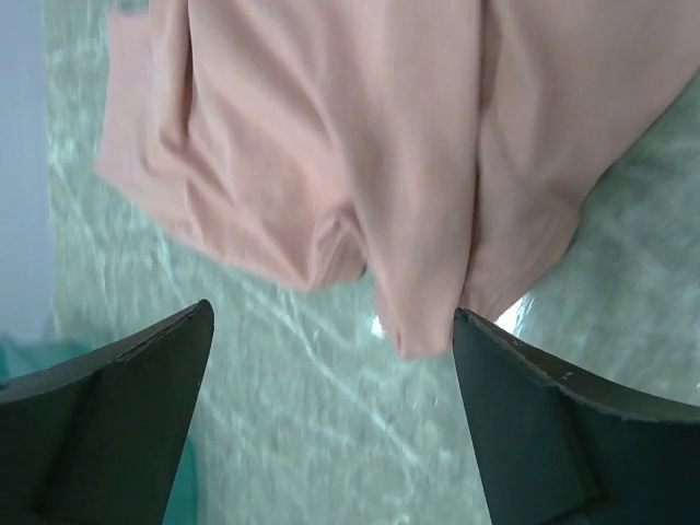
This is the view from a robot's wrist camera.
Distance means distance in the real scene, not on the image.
- the spot at pixel (244, 171) ↔ the spot at pixel (73, 505) distance: 0.251 meters
- the spot at pixel (516, 146) distance to camera: 0.214 meters
- depth to the spot at pixel (319, 184): 0.291 meters
